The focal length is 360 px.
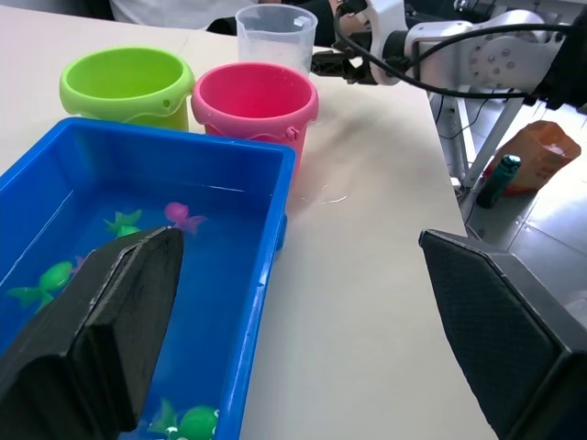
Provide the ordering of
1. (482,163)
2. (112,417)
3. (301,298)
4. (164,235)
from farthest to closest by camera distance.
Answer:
(482,163) > (301,298) > (164,235) > (112,417)

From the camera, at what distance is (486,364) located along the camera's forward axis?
0.07 m

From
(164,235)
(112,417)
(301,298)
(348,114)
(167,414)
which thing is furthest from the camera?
(348,114)

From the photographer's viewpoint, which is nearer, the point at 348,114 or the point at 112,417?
the point at 112,417

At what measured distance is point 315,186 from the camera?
1.232 ft

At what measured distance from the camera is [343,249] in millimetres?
316

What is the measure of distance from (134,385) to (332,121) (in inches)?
17.48

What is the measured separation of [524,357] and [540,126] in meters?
1.44

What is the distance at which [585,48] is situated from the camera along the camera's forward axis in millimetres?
293

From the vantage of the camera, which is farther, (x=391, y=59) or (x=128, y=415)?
(x=391, y=59)

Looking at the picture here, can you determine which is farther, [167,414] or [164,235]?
[167,414]

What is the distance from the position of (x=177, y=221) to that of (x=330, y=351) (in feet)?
0.53

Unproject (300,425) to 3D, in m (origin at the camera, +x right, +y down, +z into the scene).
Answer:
(0.004, 0.119, 0.208)

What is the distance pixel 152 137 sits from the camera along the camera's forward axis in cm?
29.3

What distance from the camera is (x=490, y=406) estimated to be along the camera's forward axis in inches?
2.71

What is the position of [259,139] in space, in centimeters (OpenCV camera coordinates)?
(-2.9, -6.9, 30.5)

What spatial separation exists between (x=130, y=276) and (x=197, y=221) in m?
0.24

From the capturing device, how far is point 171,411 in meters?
0.20

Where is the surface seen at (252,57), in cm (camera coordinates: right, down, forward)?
(-4.9, -19.7, 42.9)

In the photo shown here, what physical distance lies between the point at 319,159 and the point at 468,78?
0.17 metres

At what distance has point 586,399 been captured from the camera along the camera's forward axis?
54 millimetres

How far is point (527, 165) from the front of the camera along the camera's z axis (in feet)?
3.97

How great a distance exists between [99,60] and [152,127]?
0.409 feet
